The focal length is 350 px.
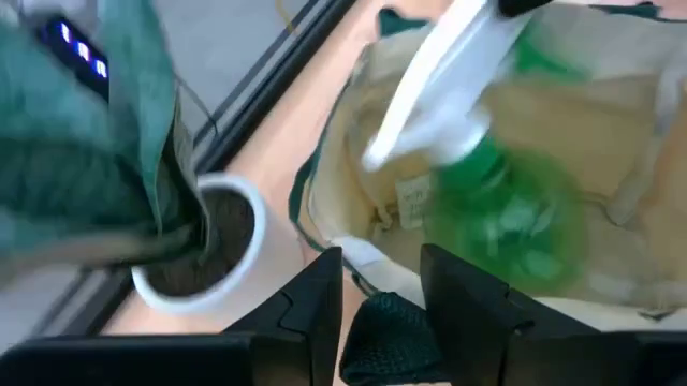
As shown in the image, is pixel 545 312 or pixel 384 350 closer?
pixel 545 312

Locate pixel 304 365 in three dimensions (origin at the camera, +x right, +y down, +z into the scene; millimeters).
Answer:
(-7, 27, 56)

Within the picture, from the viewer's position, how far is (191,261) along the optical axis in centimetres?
20.3

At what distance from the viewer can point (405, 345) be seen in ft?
0.30

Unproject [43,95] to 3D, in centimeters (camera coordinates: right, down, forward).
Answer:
(-11.9, -3.9, 13.5)

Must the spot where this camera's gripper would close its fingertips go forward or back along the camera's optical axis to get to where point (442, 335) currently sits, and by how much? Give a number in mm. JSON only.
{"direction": "back", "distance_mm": 22}

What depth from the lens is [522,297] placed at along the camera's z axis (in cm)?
7.0

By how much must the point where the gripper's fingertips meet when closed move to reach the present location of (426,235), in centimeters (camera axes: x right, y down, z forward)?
(4.7, 0.9, 13.8)

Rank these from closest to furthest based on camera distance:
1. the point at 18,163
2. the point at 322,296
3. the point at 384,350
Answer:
the point at 322,296 → the point at 384,350 → the point at 18,163

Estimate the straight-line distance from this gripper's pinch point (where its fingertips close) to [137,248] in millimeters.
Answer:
113

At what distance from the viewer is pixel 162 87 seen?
12.9cm

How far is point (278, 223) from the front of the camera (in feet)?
0.78

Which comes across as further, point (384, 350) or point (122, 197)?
point (122, 197)

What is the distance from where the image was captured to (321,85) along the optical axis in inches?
14.83

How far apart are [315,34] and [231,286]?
32.2 cm

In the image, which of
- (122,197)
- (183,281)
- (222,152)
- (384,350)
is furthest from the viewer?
(222,152)

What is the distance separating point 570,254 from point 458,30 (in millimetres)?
167

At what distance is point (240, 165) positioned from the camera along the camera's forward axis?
1.129 feet

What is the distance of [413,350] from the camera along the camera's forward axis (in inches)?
3.59

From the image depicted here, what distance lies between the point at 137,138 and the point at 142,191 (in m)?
0.02

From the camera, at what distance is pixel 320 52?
0.41 metres

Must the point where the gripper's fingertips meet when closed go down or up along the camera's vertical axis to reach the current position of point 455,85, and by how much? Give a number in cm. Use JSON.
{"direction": "up", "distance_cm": 6.2}

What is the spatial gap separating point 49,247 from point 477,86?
16.6 centimetres

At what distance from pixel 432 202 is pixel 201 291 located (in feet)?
0.52

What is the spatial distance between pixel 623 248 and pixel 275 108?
322 mm

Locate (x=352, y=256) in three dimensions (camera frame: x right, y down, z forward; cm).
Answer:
(0.2, 2.0, 11.5)

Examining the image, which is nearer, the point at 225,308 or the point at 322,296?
the point at 322,296
